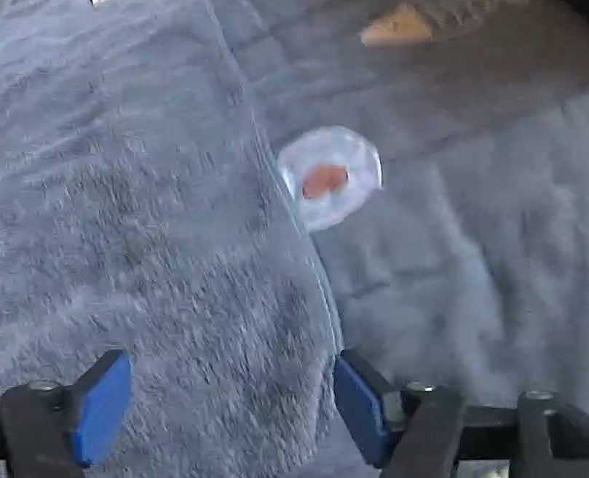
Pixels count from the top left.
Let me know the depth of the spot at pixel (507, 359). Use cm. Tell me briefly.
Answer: Estimated at 21.2 cm.
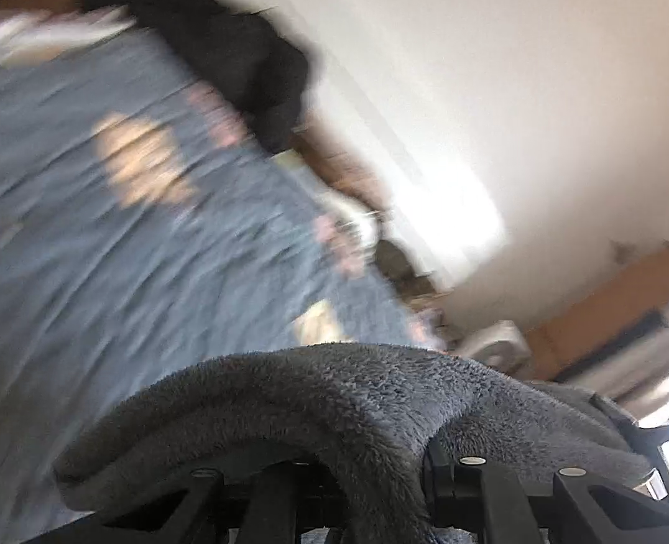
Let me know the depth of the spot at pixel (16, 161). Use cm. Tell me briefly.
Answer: Estimated at 47.3 cm.
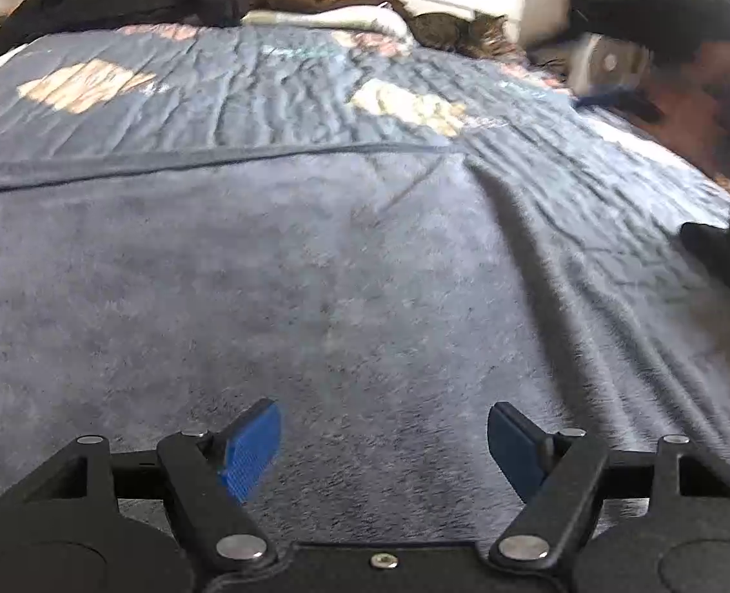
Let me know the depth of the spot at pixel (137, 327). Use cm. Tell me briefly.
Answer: Estimated at 25.6 cm.
